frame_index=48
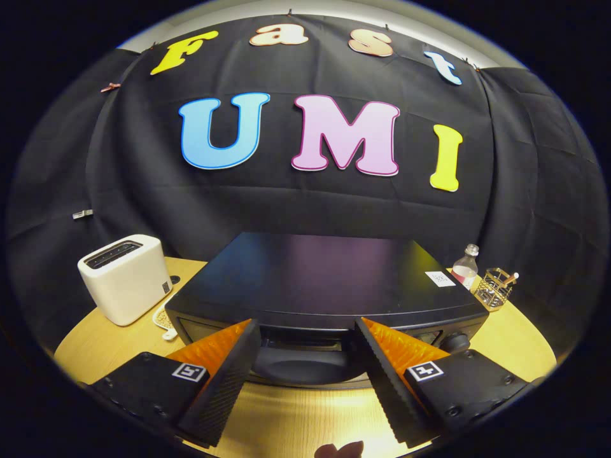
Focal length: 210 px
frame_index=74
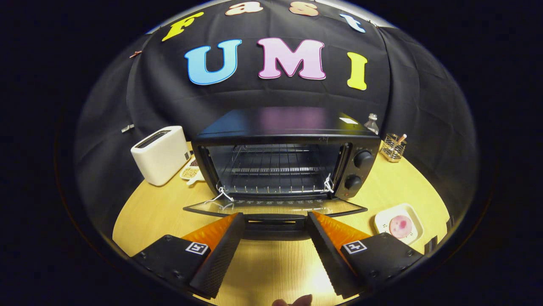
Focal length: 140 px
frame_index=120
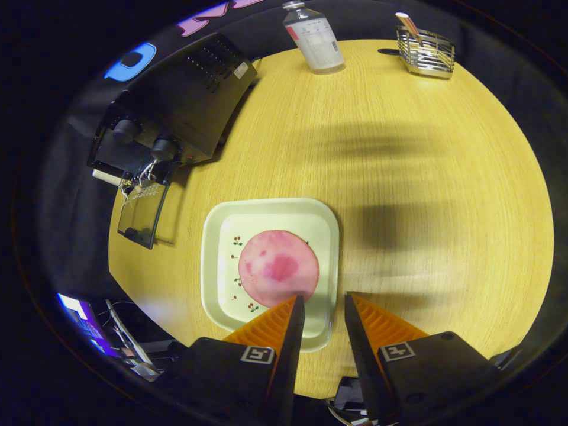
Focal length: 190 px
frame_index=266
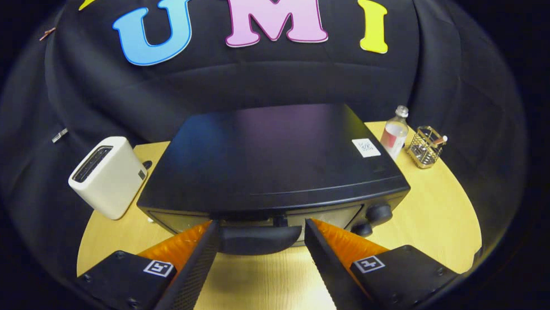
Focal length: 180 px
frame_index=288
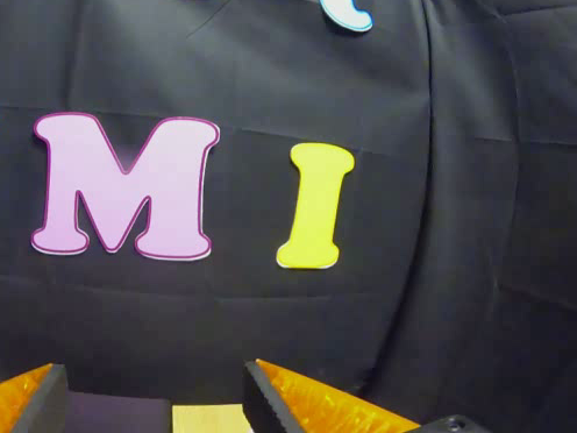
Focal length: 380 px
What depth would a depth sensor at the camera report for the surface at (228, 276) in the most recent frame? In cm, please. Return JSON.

{"result_cm": 80.1}

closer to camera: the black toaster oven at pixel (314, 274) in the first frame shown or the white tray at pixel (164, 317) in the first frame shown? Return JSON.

{"result": "black toaster oven"}

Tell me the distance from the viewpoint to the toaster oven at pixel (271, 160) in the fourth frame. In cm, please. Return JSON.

{"result_cm": 20.0}

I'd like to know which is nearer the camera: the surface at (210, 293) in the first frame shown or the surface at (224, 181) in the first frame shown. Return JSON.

{"result": "surface at (210, 293) in the first frame shown"}

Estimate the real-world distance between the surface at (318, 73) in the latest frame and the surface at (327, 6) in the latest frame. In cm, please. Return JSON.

{"result_cm": 21.4}

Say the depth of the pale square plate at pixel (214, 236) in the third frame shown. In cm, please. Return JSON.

{"result_cm": 22.2}

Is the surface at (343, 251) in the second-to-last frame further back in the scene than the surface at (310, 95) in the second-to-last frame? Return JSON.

{"result": false}

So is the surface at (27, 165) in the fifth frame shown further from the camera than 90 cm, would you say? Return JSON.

{"result": false}

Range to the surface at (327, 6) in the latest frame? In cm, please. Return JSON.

{"result_cm": 80.4}

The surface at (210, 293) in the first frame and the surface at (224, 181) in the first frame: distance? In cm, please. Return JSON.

{"result_cm": 55.2}

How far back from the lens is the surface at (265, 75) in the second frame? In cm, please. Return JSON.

{"result_cm": 57.7}

